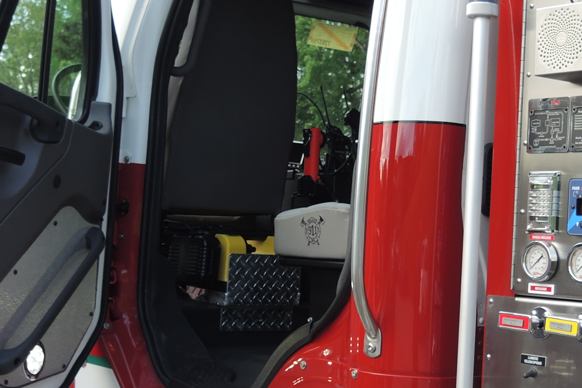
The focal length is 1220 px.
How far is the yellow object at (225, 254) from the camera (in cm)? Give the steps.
Edges: (223, 233), (224, 282)
Real size ≈ 14.7 cm
Apparent size = √((224 − 223)² + (282 − 233)²) = 49 px
Distance from the camera = focal length × real size ÷ apparent size = 1220 × 14.7 ÷ 49 = 366.0 cm
